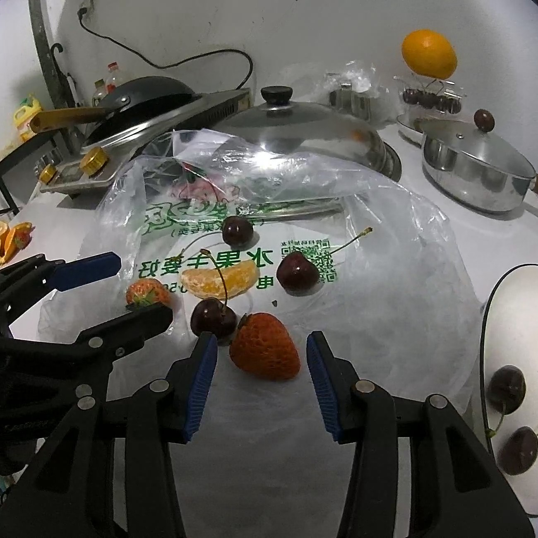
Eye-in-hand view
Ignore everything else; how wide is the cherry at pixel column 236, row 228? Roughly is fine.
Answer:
I'd say 1 inch.
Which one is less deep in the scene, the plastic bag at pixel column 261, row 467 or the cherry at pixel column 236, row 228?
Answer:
The plastic bag sits closer.
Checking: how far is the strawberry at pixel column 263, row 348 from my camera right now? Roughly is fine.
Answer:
Depth: 5 inches.
